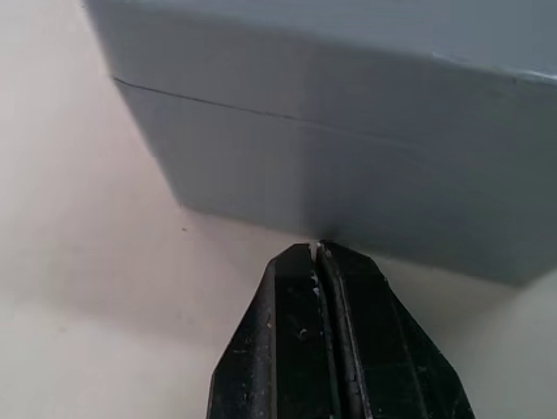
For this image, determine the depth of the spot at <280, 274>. 75 millimeters
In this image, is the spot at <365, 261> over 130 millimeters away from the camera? no
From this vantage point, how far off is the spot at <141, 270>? 99 millimeters
